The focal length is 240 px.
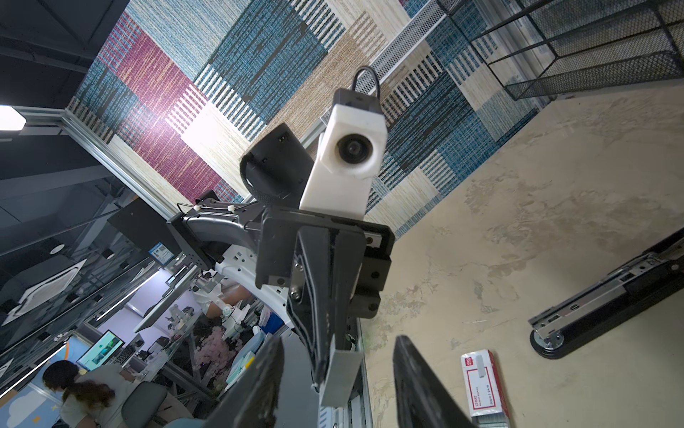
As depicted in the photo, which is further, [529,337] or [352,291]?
[529,337]

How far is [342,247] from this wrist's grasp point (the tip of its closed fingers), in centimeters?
6.5

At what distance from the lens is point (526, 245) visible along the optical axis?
397 millimetres

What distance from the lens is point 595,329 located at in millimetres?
261

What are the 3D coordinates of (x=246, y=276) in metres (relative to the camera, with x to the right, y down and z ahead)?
(-0.179, 0.120, 0.469)

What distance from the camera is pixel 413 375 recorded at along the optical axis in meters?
0.071

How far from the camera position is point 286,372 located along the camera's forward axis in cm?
67.8

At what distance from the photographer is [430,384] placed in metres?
0.067

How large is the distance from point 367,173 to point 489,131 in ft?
2.434

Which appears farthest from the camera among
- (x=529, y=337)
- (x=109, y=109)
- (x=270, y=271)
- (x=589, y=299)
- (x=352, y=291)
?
(x=109, y=109)

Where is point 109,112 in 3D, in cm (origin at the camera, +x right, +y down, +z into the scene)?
(-66.2, -26.8, 69.4)

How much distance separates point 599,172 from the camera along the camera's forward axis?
0.389 metres

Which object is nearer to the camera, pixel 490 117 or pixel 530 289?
pixel 530 289

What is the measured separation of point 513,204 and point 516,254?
125 millimetres

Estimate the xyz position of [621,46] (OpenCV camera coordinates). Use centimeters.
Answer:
(52.7, -28.8, 44.8)

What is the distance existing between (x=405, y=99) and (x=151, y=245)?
38.53 inches

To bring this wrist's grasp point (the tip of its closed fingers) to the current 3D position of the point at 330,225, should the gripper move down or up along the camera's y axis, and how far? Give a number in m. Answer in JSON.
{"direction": "up", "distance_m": 0.041}

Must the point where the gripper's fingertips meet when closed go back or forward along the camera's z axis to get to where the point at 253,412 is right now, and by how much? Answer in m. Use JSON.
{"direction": "back", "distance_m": 0.033}

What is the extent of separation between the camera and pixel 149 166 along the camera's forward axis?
73.9 centimetres

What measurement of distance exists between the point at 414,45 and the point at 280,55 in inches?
14.00

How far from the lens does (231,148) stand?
0.726 m

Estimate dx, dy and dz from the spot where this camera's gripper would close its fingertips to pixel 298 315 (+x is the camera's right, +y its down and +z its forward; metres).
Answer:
(-0.024, 0.012, 0.061)

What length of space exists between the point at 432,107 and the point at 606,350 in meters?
0.611

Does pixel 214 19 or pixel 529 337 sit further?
pixel 214 19

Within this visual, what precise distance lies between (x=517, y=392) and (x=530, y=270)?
0.164m

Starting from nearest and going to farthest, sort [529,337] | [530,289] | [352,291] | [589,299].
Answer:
[352,291]
[589,299]
[529,337]
[530,289]

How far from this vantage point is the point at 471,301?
15.82 inches
